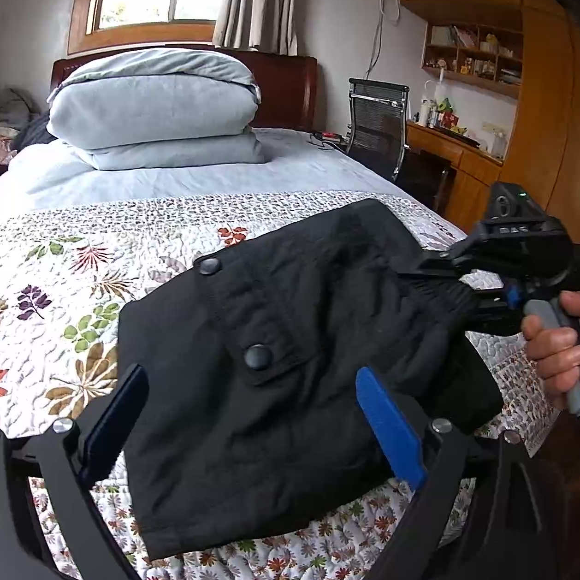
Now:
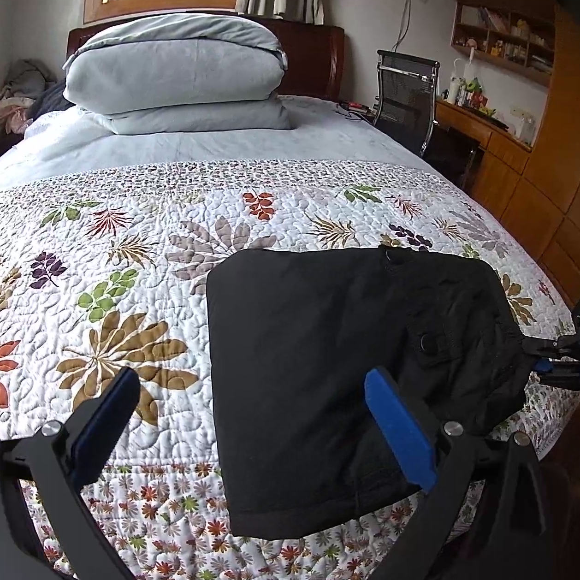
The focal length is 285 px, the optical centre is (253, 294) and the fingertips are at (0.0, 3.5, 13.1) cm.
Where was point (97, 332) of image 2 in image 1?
[83, 362]
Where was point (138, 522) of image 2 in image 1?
[127, 539]
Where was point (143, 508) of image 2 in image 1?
[132, 526]
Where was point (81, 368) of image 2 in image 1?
[68, 395]
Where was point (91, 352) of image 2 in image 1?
[78, 381]
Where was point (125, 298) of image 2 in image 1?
[108, 330]
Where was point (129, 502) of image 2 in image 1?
[118, 520]
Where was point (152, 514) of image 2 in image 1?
[140, 531]
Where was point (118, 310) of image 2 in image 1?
[102, 341]
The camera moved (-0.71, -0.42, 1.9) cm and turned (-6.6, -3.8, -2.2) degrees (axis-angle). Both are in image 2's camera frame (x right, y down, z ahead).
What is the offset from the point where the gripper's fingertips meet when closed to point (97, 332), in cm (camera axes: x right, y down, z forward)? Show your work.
Match in image 1: (83, 362)
Lens distortion: too large to triangulate
Depth by eye: about 27.3 cm
Right of the camera: about -16.8 cm
Down from the camera: about 4.1 cm
Offset = (right, down, depth) - fingertips = (-16.8, 4.1, 27.3) - (0.0, 3.5, 13.1) = (-16.8, 0.6, 14.2) cm
If I closed now, would that point be between the fingertips? no
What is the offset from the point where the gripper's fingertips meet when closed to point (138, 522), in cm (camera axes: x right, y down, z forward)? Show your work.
Match in image 1: (127, 539)
Lens distortion: too large to triangulate
Depth by eye: about 15.0 cm
Right of the camera: about -8.7 cm
Down from the camera: about 17.3 cm
Offset = (right, down, depth) - fingertips = (-8.7, 17.3, 15.0) - (0.0, 3.5, 13.1) = (-8.7, 13.8, 1.9) cm
If I closed now, would that point be between the fingertips? no
